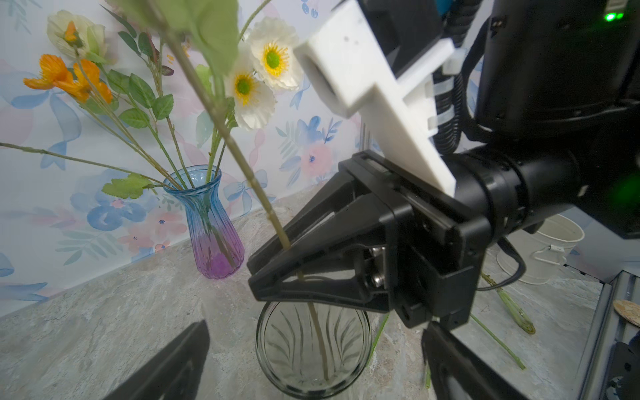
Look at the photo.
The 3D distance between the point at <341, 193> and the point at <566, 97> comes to 11.4 cm.
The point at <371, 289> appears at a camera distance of 12.7 cm.
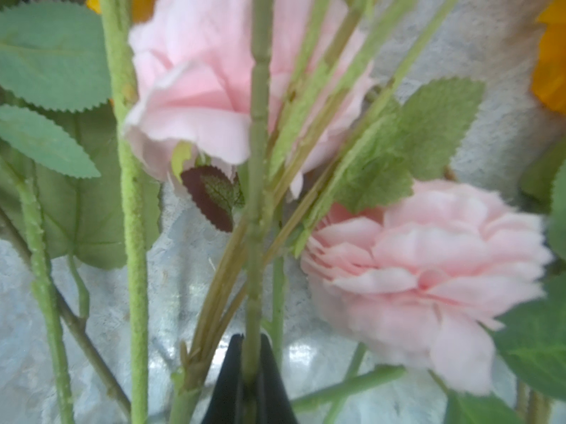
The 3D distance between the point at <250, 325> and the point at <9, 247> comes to 12.8 cm.
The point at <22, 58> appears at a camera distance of 5.8 cm.
